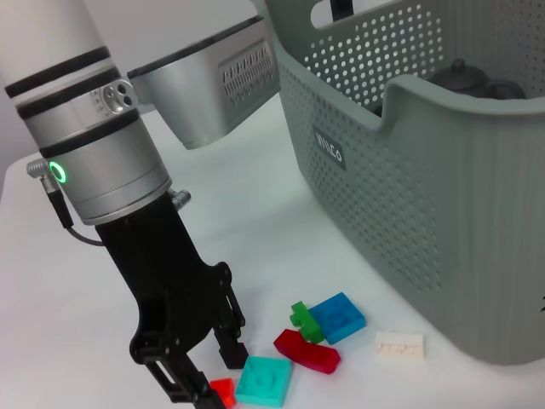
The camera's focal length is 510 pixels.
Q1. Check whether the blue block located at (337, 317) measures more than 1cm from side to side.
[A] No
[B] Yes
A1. B

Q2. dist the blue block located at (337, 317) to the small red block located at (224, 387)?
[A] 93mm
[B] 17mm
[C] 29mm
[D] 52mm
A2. A

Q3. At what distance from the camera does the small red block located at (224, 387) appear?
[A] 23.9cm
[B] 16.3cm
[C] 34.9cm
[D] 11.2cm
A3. C

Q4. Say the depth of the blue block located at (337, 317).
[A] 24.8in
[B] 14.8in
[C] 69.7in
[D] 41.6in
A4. B

